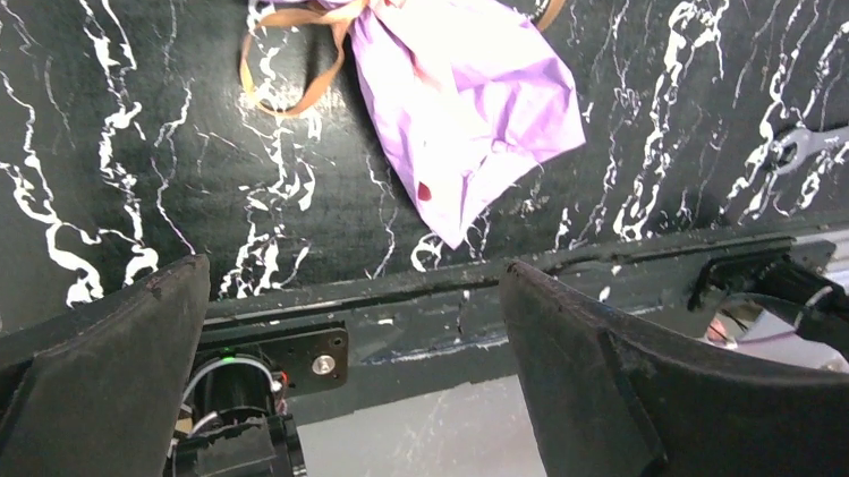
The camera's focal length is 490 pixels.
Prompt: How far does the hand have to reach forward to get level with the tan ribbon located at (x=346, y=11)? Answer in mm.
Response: 152

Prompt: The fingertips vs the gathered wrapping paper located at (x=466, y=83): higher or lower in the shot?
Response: lower

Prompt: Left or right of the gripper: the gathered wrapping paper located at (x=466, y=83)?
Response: right

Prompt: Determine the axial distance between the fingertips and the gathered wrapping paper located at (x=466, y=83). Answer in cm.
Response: 15.9

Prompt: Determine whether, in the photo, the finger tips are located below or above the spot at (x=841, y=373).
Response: above

